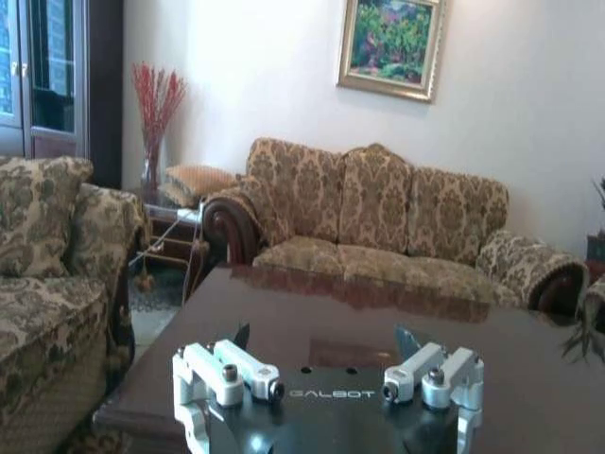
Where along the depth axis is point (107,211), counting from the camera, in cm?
~124.5 centimetres

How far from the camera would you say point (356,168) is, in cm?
~232.4 centimetres

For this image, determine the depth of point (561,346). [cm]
~107.8 centimetres

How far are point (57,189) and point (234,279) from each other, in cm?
~72.7 centimetres

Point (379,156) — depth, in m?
~2.352 metres

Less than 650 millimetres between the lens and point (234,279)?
no

